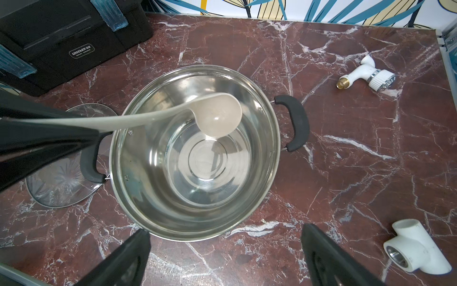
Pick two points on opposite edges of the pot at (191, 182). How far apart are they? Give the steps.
Actual size ≈ 25.9 cm
Edges: (125, 109), (264, 196)
Size in pixels = sqrt((264 - 125)^2 + (196 - 109)^2) = 164 px
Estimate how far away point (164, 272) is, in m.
0.291
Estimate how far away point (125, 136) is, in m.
0.272
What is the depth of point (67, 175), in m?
0.374
